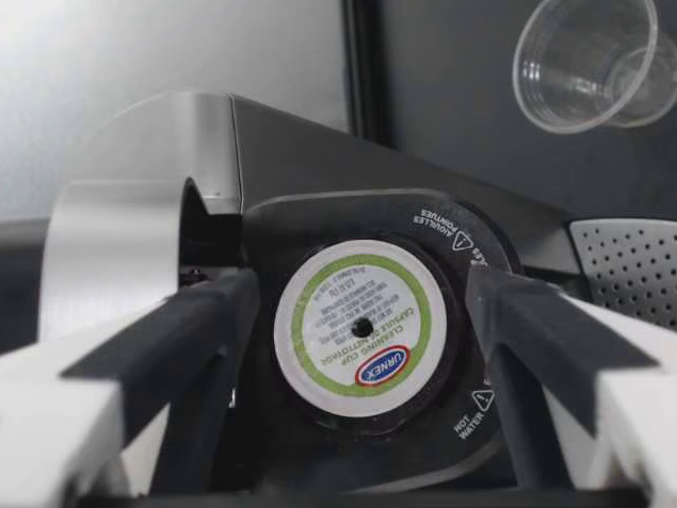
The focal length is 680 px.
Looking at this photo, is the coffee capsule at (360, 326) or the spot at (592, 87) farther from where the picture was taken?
The spot at (592, 87)
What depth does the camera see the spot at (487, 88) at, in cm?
Roughly 52.0 cm
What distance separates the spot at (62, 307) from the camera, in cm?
Roughly 17.2 cm
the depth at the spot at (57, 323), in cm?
Roughly 17.1 cm
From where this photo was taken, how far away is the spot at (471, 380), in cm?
Roughly 18.9 cm
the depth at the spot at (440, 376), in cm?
Roughly 18.9 cm
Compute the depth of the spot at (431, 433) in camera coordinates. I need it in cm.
Roughly 19.0 cm
